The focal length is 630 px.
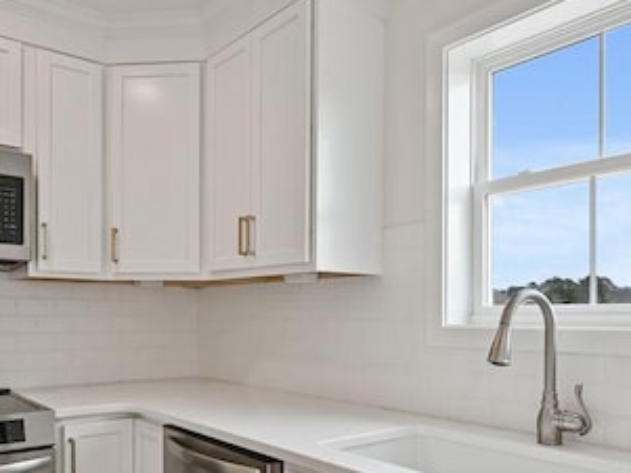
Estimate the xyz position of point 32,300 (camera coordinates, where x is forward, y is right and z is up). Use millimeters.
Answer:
(2705, -1240, -286)

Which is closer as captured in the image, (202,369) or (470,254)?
(470,254)

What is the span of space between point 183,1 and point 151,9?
0.52 feet

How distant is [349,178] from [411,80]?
40cm

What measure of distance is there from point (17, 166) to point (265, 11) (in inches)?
42.5

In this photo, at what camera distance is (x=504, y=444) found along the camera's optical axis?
1.61m

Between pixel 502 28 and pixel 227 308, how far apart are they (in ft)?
5.69

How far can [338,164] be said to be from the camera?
7.11 feet

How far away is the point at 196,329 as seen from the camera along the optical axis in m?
3.24

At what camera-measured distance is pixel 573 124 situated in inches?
77.0

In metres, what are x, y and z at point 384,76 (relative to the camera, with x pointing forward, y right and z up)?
(2.35, 0.24, 0.56)

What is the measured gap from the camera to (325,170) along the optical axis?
2.13 meters

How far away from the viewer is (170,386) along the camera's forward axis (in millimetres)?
2813

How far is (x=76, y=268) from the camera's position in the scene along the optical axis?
2528mm

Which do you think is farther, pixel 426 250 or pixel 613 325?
pixel 426 250

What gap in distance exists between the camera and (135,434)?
7.29ft

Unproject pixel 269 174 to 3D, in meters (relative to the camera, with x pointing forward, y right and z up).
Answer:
(2.29, -0.17, 0.21)

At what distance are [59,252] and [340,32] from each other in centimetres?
136

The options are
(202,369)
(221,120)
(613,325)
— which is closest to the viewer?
(613,325)

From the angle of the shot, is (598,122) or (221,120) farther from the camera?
(221,120)

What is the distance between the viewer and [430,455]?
183cm

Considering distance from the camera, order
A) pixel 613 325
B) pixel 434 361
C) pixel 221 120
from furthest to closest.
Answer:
pixel 221 120 > pixel 434 361 > pixel 613 325

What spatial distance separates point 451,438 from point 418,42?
132 cm
